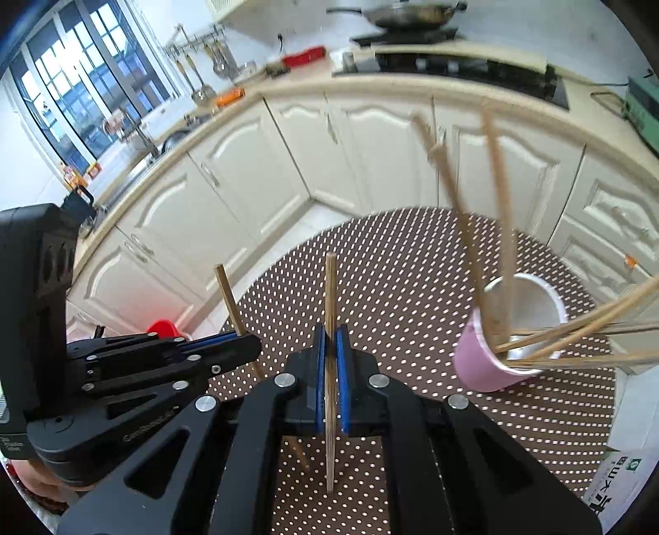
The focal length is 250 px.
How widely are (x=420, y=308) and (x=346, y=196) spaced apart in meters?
0.988

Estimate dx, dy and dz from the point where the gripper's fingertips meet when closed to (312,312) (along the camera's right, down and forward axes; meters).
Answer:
(-0.022, 0.018, 0.189)

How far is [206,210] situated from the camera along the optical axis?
101.2cm

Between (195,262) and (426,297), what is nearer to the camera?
(426,297)

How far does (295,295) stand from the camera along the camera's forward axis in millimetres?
341

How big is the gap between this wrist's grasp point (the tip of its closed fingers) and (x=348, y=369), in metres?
0.040

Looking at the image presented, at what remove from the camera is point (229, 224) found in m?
1.134

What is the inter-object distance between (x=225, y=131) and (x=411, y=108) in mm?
756

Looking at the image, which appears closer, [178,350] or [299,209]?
[178,350]

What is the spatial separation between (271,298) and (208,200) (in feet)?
2.811

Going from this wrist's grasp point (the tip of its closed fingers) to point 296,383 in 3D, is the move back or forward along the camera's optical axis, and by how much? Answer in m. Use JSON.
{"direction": "back", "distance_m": 0.049}

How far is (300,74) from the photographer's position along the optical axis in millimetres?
866

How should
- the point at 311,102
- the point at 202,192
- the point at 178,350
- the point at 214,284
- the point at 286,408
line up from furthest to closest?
the point at 214,284
the point at 202,192
the point at 311,102
the point at 178,350
the point at 286,408

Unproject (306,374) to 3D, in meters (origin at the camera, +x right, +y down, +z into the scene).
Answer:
(-0.008, 0.039, 0.087)

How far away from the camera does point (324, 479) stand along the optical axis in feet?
0.644

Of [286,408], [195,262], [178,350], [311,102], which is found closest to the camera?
[286,408]

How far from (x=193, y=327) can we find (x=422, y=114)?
1.401m

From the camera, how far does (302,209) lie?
1438 mm

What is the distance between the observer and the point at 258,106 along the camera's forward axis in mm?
937

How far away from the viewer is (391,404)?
0.069 meters

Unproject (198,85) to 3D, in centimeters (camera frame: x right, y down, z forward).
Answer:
(-77.3, -109.1, 106.2)

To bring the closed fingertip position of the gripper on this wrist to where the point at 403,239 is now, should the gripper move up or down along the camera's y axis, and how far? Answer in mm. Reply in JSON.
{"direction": "up", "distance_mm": 77}

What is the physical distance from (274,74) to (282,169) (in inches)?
23.35

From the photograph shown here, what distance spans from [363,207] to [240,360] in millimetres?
1104

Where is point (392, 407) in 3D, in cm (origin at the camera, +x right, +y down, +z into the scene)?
(1.9, 4.2, 6.8)

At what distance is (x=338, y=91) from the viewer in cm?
66.7

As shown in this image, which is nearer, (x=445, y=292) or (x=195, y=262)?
(x=445, y=292)
